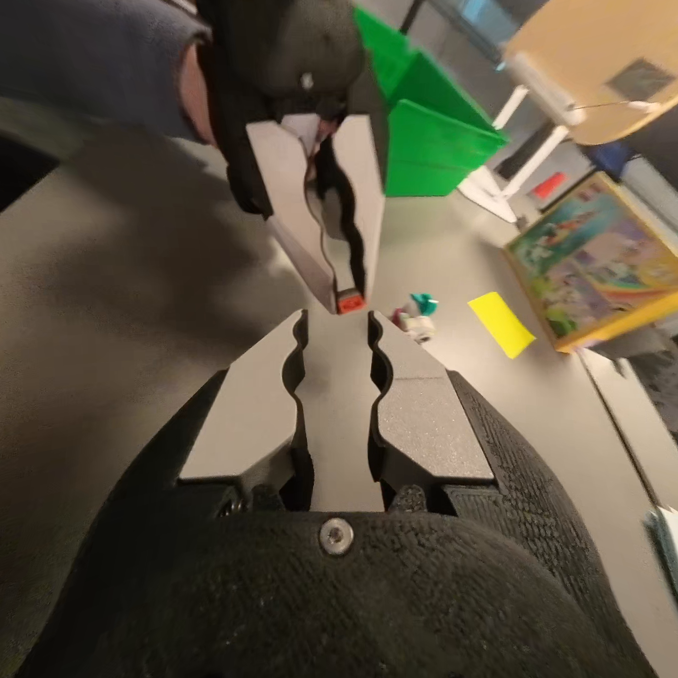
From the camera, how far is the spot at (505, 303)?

about 37.9 cm

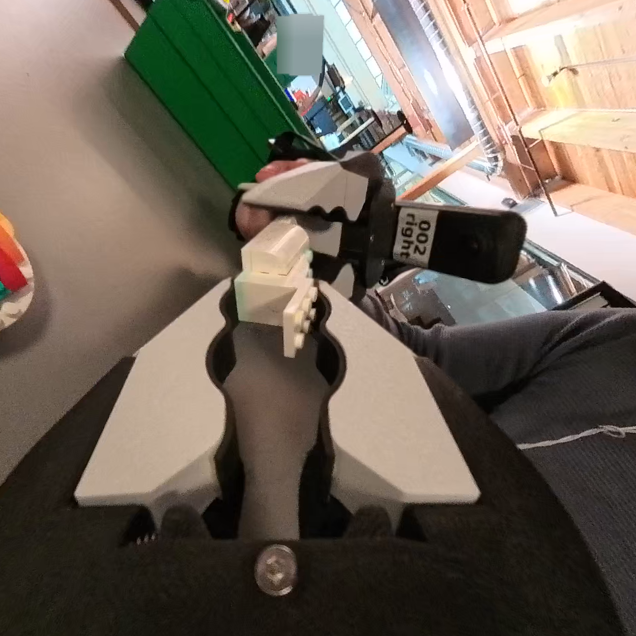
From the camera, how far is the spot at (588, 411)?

about 33.6 cm

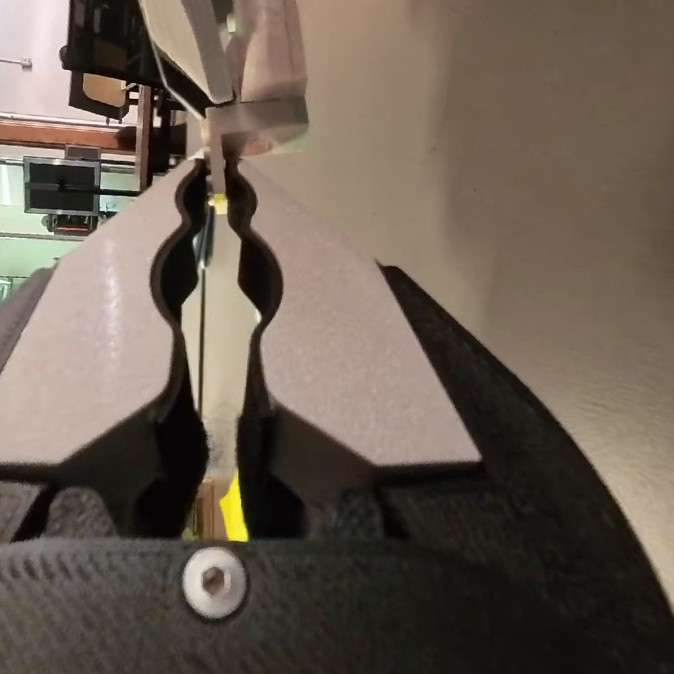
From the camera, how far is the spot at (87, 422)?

about 6.7 cm

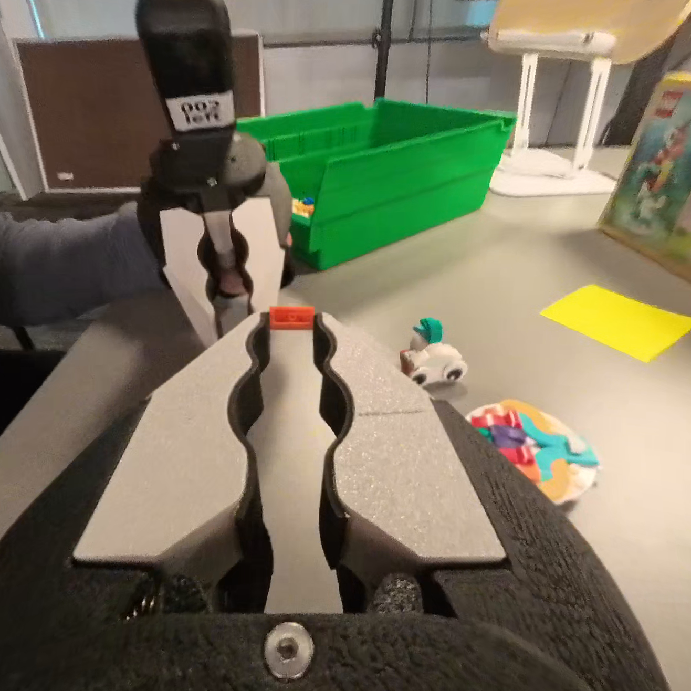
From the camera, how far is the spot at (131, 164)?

about 264.6 cm

